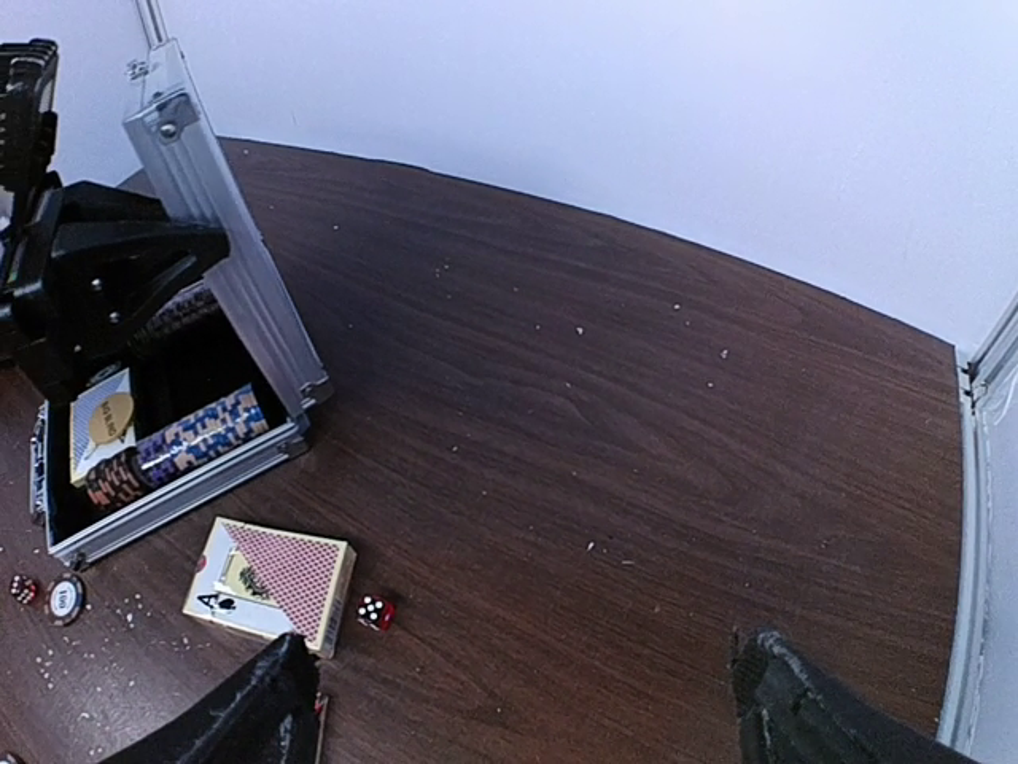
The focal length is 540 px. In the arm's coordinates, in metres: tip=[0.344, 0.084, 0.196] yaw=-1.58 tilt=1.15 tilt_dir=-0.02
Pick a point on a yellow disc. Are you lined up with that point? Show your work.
Yellow disc: at (112, 417)
Spot straight below the gripper: (526, 738)
Gap right in the image ≈ -0.301 m
Gap up in the image ≈ 0.175 m
Image right, in the arm's axes = (cos(yaw), sin(yaw)) = (cos(-1.58), sin(-1.58)) = (-0.009, -1.000)
Image up, in the arm's axes = (-sin(yaw), cos(yaw)) = (1.000, -0.009)
Move = gap right × image right + gap up × image up = -0.301 × (-0.009, -1.000) + 0.175 × (1.000, -0.009) = (0.178, 0.299) m
Goal = tip + move = (0.344, 0.084) + (0.178, 0.299) = (0.522, 0.383) m
Distance to move = √(0.178² + 0.299²) = 0.348 m
Lined up (within 0.02 m)? 0.348 ≥ 0.02, so no
